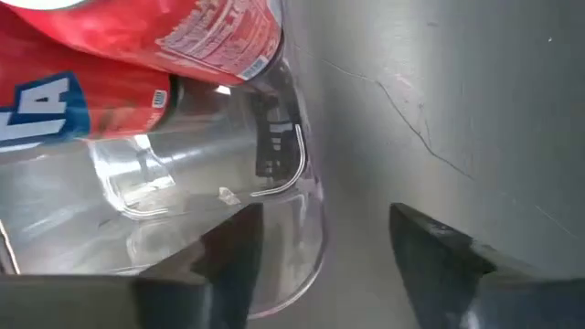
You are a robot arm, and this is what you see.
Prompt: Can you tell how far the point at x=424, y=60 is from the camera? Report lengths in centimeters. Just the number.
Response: 17.4

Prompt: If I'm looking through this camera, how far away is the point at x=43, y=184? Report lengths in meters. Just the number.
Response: 0.214

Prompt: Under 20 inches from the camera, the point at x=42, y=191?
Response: Yes

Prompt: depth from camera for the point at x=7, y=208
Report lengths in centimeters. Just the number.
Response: 22.3

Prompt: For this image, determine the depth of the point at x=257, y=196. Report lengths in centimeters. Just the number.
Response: 19.8

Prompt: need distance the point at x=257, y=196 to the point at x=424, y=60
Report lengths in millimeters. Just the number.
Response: 133

